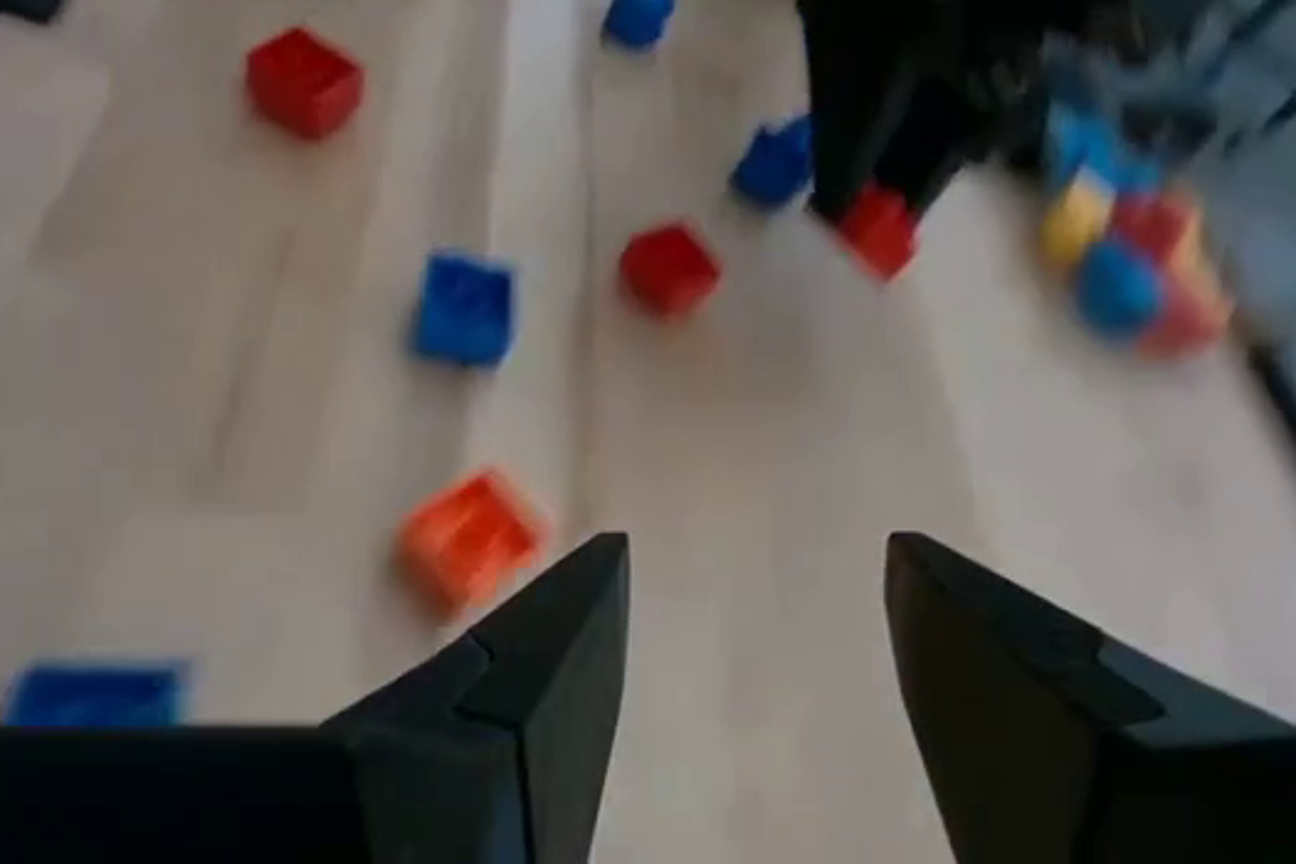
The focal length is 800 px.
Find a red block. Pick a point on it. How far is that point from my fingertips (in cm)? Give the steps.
Where the fingertips would meet: pixel (756, 560), depth ≈ 10.9 cm
Red block: pixel (304, 75), depth ≈ 30.8 cm
Forward = object depth − fingertip depth = 30.8 − 10.9 = 19.9 cm
Right of the fingertips ≈ -15.6 cm
Down from the fingertips ≈ -15.4 cm
Total distance = √(forward² + right² + down²) = √(19.9² + (-15.6)² + (-15.4)²) = 29.6 cm
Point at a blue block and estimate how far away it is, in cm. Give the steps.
Location: (462, 334)
Edge pixels: (457, 362), (477, 260)
Span in pixels = √((477 − 457)² + (362 − 260)²) = 104 px
True span ≈ 3.8 cm
Depth = focal length × true span ÷ span in pixels = 800 × 3.8 ÷ 104 = 29.2 cm
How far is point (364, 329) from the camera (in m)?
0.286
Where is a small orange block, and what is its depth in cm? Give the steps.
Location: (467, 539)
Edge pixels: (422, 581), (514, 495)
Span in pixels = √((514 − 422)² + (581 − 495)²) = 126 px
True span ≈ 3.7 cm
Depth = focal length × true span ÷ span in pixels = 800 × 3.7 ÷ 126 = 23.5 cm
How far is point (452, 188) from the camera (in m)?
0.339
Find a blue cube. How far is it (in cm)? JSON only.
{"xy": [768, 176], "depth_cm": 41.7}
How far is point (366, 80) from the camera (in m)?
0.352
